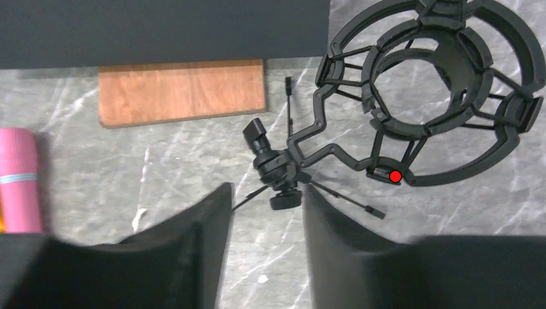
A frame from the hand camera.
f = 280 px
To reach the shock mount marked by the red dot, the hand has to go right.
